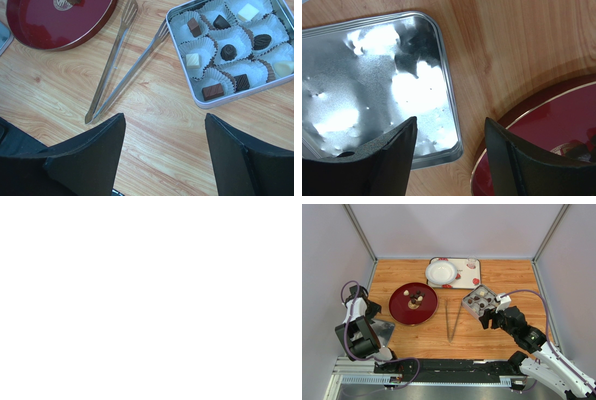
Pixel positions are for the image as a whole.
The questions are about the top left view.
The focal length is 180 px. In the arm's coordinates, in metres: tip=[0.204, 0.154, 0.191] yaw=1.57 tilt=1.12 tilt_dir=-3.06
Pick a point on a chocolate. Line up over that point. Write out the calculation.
Chocolate: at (228, 52)
Going straight down, the gripper lands at: (183, 128)
Error right in the picture ~ 0.085 m
Error up in the picture ~ 0.127 m
Picture right, in the arm's axes = (cos(yaw), sin(yaw)) = (cos(1.57), sin(1.57)) = (0.001, 1.000)
Picture up, in the arm's axes = (-sin(yaw), cos(yaw)) = (-1.000, 0.001)
Move = error right * picture right + error up * picture up = 0.085 * (0.001, 1.000) + 0.127 * (-1.000, 0.001) = (-0.127, 0.085) m
New position = tip + move = (0.204, 0.154) + (-0.127, 0.085) = (0.077, 0.239) m
Length of the move = sqrt((-0.127)**2 + 0.085**2) = 0.153 m
Lined up before the move (within 0.02 m)? 0.153 >= 0.02, so no
